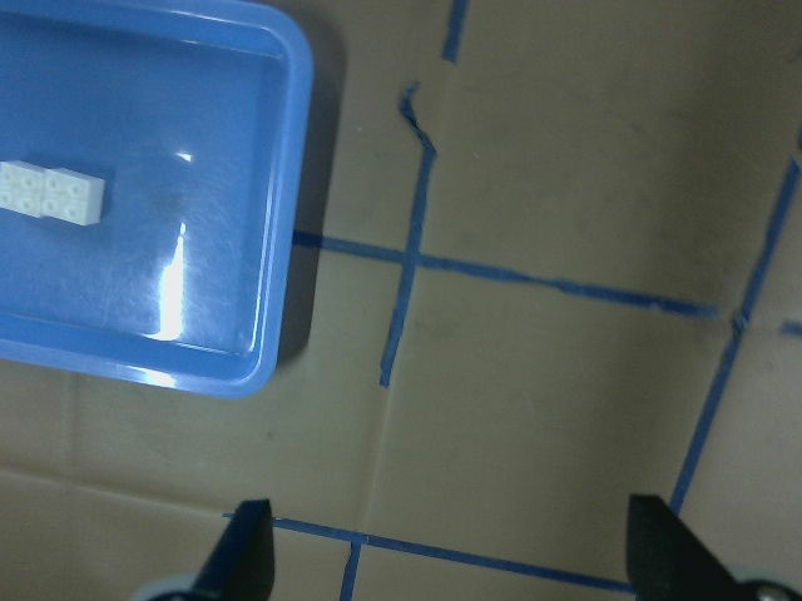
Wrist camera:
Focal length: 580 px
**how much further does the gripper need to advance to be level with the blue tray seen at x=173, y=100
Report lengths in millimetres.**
260 mm

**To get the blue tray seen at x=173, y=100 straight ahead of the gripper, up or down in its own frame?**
Up

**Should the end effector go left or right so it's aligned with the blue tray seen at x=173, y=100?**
Left

